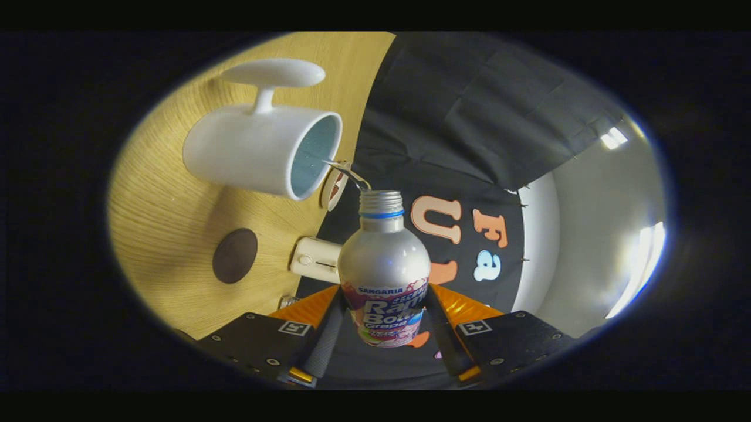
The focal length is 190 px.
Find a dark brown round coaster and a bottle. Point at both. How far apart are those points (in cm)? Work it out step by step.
Dark brown round coaster: at (236, 252), depth ≈ 18.7 cm
Bottle: at (384, 259), depth ≈ 10.5 cm
Offset in the image plane ≈ 18.4 cm
Depth offset = 18.7 − 10.5 = 8.2 cm
Total distance = √(offset in the image plane² + depth offset²) = √(18.4² + 8.2²) = 20.1 cm
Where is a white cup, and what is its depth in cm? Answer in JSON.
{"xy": [256, 147], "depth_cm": 5.3}
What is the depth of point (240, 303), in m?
0.221
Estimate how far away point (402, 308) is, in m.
0.112
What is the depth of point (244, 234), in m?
0.201
